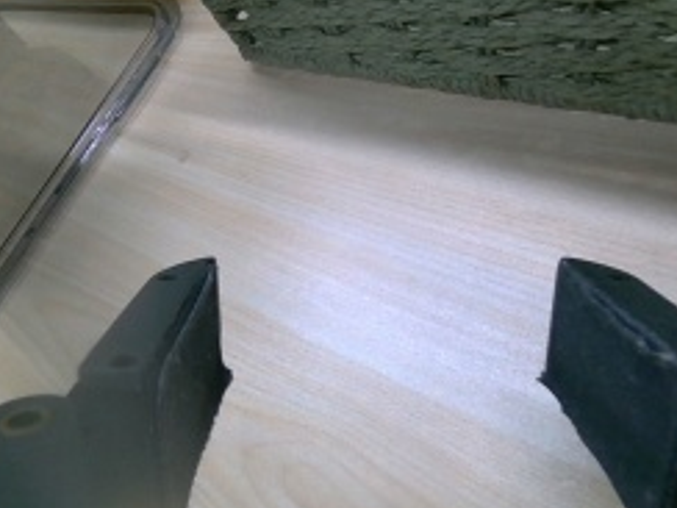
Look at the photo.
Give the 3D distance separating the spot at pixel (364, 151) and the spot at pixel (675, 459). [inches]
About 6 in.
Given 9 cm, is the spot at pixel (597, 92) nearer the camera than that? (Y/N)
N.
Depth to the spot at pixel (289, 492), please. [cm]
About 16 cm.
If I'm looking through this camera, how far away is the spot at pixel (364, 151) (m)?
About 0.20 m.
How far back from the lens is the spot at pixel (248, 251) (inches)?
About 8 in.
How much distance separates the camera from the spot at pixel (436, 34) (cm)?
About 17 cm.
